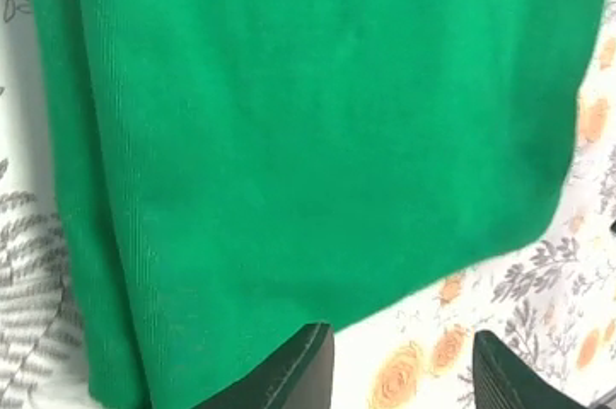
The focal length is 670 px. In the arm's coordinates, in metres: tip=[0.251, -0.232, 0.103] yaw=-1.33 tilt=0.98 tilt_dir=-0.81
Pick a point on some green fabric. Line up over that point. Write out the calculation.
Green fabric: pixel (316, 51)
Where the gripper would land: (220, 266)
Error right in the image ~ 0.045 m
Error up in the image ~ 0.052 m
Image right, in the arm's axes = (cos(yaw), sin(yaw)) = (cos(-1.33), sin(-1.33)) = (0.238, -0.971)
Image up, in the arm's axes = (-sin(yaw), cos(yaw)) = (0.971, 0.238)
Move = error right * image right + error up * image up = 0.045 * (0.238, -0.971) + 0.052 * (0.971, 0.238) = (0.061, -0.031) m
Target = tip + move = (0.251, -0.232) + (0.061, -0.031) = (0.312, -0.263) m
Length of the move = sqrt(0.061**2 + (-0.031)**2) = 0.068 m
Already lined up (within 0.02 m)? 0.068 >= 0.02, so no
